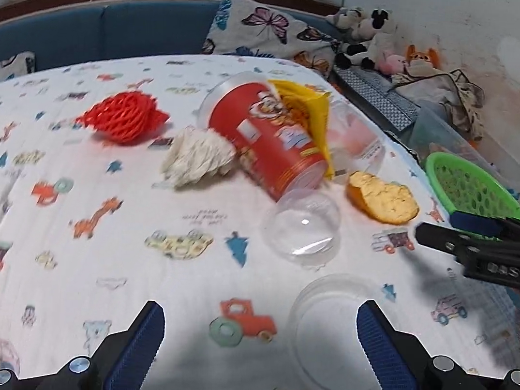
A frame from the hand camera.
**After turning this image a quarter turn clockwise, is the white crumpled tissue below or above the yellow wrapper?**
above

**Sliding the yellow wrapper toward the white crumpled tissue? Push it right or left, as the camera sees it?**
left

